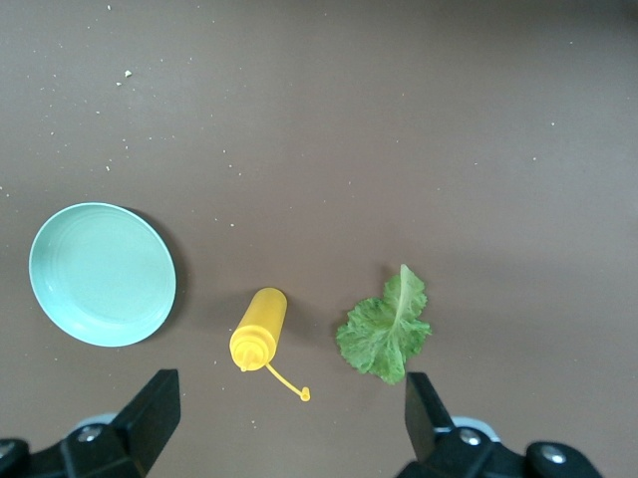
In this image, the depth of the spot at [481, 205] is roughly 0.487 m.
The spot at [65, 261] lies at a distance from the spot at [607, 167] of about 0.713 m.
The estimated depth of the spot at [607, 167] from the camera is 0.470 m.
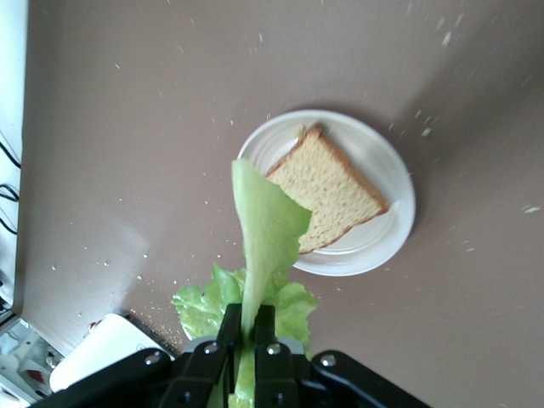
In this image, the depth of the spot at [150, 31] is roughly 0.355 m.
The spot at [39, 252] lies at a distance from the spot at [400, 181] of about 0.793 m.
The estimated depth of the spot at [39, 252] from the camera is 0.741 m.
